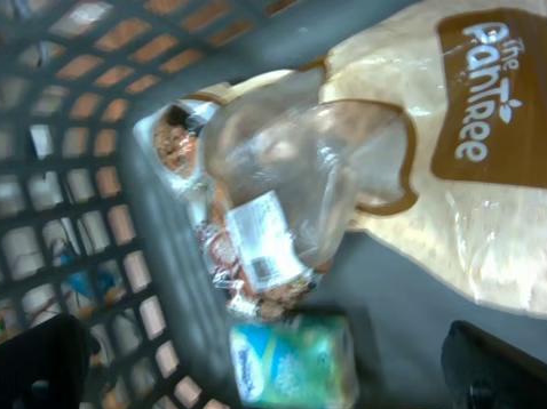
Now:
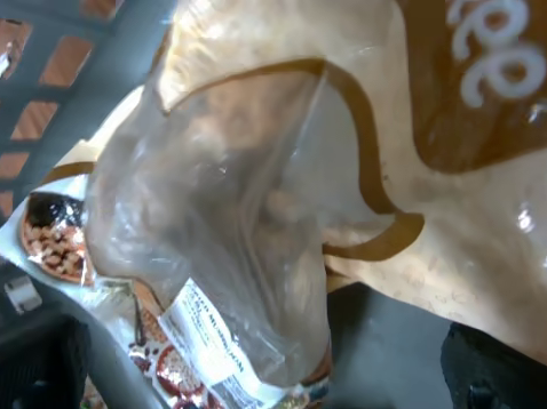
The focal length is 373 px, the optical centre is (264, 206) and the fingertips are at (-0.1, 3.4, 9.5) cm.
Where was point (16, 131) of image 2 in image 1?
[168, 63]
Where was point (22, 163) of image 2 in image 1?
[149, 84]
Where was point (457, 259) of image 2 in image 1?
[424, 223]
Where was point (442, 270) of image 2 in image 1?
[414, 227]
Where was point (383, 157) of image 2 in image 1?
[414, 164]
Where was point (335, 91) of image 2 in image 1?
[402, 127]
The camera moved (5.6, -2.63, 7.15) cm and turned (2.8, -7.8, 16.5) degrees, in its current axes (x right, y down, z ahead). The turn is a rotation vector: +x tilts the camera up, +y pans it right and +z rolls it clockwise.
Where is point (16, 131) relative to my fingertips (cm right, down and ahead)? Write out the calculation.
Same point in image 1: (168, 63)
Lens distortion: small
With the camera's turn undone = (168, 63) rotated by (-2.8, 7.8, -16.5) degrees = (189, 112)
Disparity in x = 189 − 16 = 173 px
Pixels from centre = 189 − 264 = -75 px
Depth = (focal length × move right − pixels from centre × move ahead) ÷ disparity = (373 × 5.6 − (-75) × 7.15) ÷ 173 = (2088.8 − (-536.25)) ÷ 173 = 2625.05 ÷ 173 = 15.2 cm
Right of the camera = (x − centre x) × depth ÷ focal length = (16 − 264) × 15.2 ÷ 373 = -10.1 cm
Down from the camera = (y − centre y) × depth ÷ focal length = (131 − 206) × 15.2 ÷ 373 = -3.1 cm
Offset = (right, down, depth) − fingertips = (-10.1, -3.1, 15.2) − (-0.1, 3.4, 9.5) = (-10.0, -6.5, 5.7) cm
Between the fingers? no
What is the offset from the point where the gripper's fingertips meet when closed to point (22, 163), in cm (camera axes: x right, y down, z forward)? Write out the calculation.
Same point in image 1: (149, 84)
Lens distortion: small
With the camera's turn undone = (149, 84) rotated by (-2.8, 7.8, -16.5) degrees = (178, 136)
Disparity in x = 178 − 22 = 156 px
Pixels from centre = 178 − 264 = -86 px
Depth = (focal length × move right − pixels from centre × move ahead) ÷ disparity = (373 × 5.6 − (-86) × 7.15) ÷ 156 = (2088.8 − (-614.9)) ÷ 156 = 2703.7 ÷ 156 = 17.3 cm
Right of the camera = (x − centre x) × depth ÷ focal length = (22 − 264) × 17.3 ÷ 373 = -11.2 cm
Down from the camera = (y − centre y) × depth ÷ focal length = (163 − 206) × 17.3 ÷ 373 = -2.0 cm
Offset = (right, down, depth) − fingertips = (-11.2, -2.0, 17.3) − (-0.1, 3.4, 9.5) = (-11.1, -5.4, 7.8) cm
Between the fingers? no
